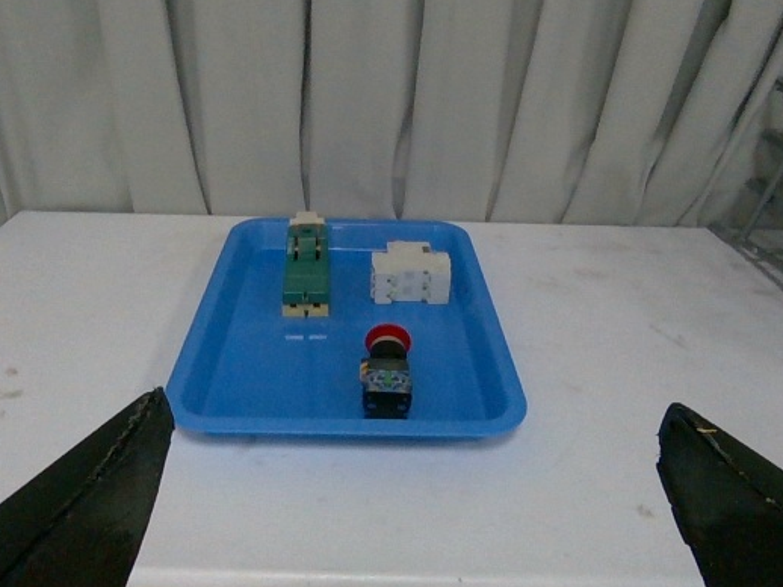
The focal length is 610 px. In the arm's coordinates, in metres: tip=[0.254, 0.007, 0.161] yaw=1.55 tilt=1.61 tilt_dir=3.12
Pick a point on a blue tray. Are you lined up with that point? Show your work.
Blue tray: at (233, 383)
Where the gripper would land if lowered straight down: below the image
Error right in the image: about -0.096 m
Error up in the image: about 0.307 m
Image right, in the arm's axes = (cos(yaw), sin(yaw)) = (cos(1.55), sin(1.55)) = (0.021, 1.000)
Image up, in the arm's axes = (-sin(yaw), cos(yaw)) = (-1.000, 0.021)
Move = error right * image right + error up * image up = -0.096 * (0.021, 1.000) + 0.307 * (-1.000, 0.021) = (-0.309, -0.090) m
New position = tip + move = (0.254, 0.007) + (-0.309, -0.090) = (-0.055, -0.083) m
Distance to move = sqrt((-0.309)^2 + (-0.090)^2) = 0.322 m
Lined up (within 0.02 m)? 0.322 >= 0.02, so no
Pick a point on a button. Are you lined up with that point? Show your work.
Button: at (386, 372)
Where the gripper would land if lowered straight down: below the image
Error right in the image: about 0.023 m
Error up in the image: about 0.282 m
Image right, in the arm's axes = (cos(yaw), sin(yaw)) = (cos(1.55), sin(1.55)) = (0.021, 1.000)
Image up, in the arm's axes = (-sin(yaw), cos(yaw)) = (-1.000, 0.021)
Move = error right * image right + error up * image up = 0.023 * (0.021, 1.000) + 0.282 * (-1.000, 0.021) = (-0.282, 0.029) m
New position = tip + move = (0.254, 0.007) + (-0.282, 0.029) = (-0.028, 0.036) m
Distance to move = sqrt((-0.282)^2 + 0.029^2) = 0.283 m
Lined up (within 0.02 m)? 0.283 >= 0.02, so no
